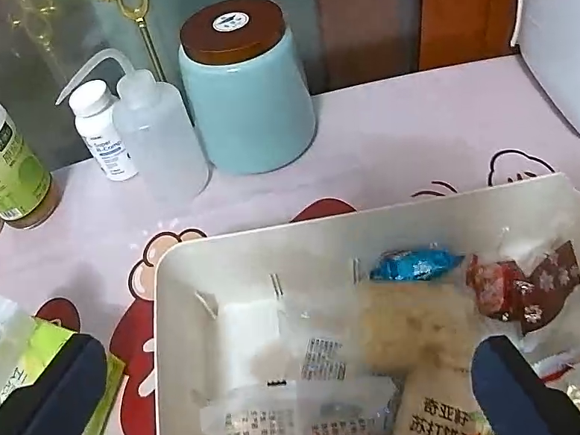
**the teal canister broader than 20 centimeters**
no

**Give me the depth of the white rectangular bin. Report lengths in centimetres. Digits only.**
33.8

